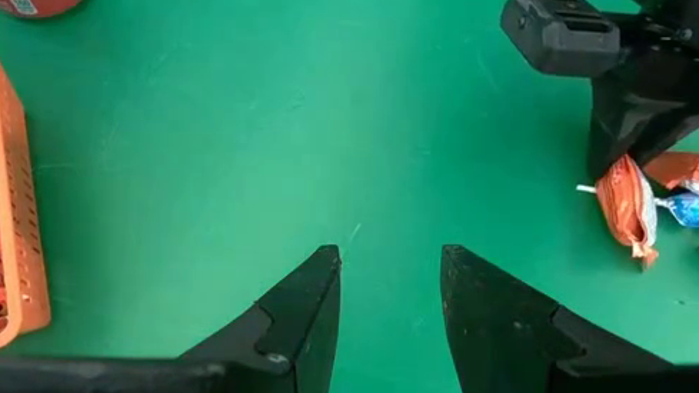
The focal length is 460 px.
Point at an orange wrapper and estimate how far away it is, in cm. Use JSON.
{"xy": [623, 190], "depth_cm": 25.9}
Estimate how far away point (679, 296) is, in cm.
26.1
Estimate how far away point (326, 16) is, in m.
0.303
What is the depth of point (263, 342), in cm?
6.1
